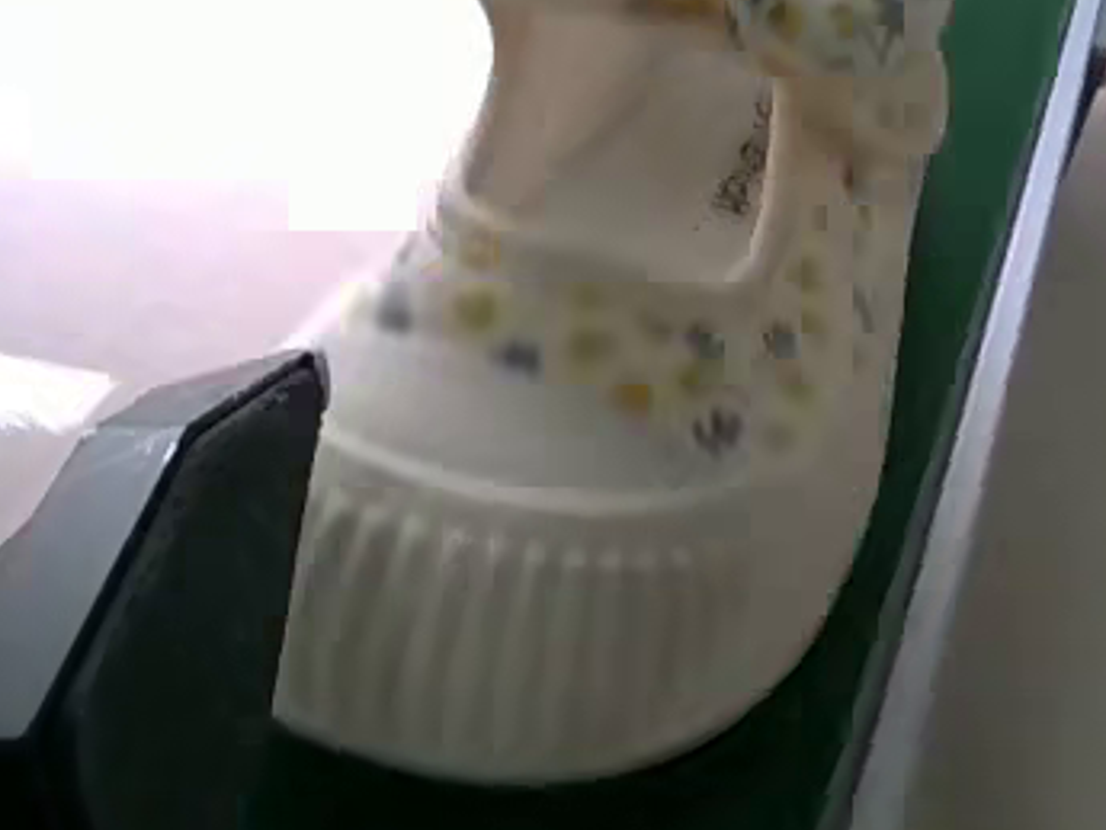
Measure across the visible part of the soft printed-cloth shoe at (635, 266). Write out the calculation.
Real size: about 5.9 cm
Edge pixels: (424, 227), (900, 316)
Apparent size = sqrt((900 - 424)^2 + (316 - 227)^2) = 484 px
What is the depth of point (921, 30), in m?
0.147
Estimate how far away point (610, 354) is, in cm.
13.4
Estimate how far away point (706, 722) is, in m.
0.127
